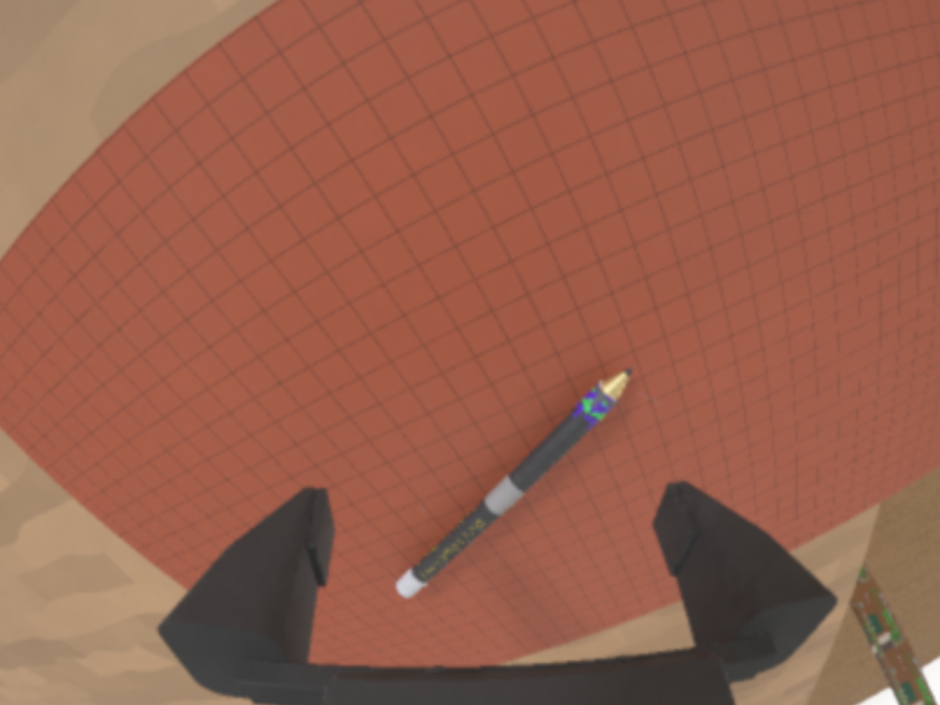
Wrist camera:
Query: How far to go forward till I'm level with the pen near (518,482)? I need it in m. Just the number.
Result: 0.041
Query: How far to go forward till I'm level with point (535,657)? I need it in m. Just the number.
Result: 0.051
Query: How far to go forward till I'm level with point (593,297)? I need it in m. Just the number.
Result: 0.050
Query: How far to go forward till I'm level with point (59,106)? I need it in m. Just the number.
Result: 0.045
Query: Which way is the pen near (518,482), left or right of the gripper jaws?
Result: right
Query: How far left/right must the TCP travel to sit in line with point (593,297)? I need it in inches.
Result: right: 1.2
